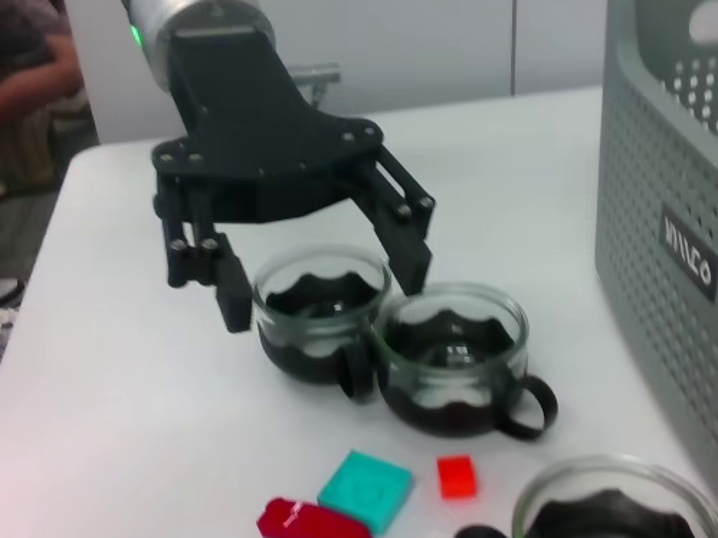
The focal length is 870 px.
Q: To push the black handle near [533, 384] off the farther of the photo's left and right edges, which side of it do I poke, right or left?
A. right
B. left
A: A. right
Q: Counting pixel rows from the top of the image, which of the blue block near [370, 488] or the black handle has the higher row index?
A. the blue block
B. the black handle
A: A. the blue block
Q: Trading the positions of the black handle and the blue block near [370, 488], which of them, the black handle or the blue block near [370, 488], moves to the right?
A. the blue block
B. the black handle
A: A. the blue block
